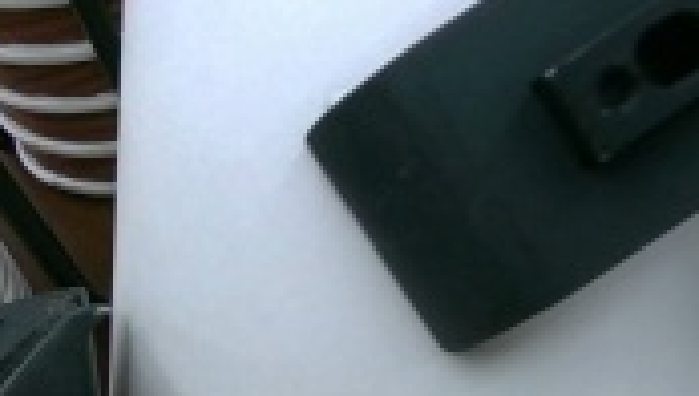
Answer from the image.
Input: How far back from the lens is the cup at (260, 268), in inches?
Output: approximately 3.1 inches
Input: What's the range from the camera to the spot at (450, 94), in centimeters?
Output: approximately 6.3 centimeters
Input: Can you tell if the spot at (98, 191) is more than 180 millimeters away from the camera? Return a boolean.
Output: true
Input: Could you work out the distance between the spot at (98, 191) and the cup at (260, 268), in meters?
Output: approximately 0.161 meters
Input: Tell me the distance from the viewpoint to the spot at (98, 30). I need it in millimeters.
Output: approximately 190 millimeters
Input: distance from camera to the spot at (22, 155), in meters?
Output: approximately 0.241 meters
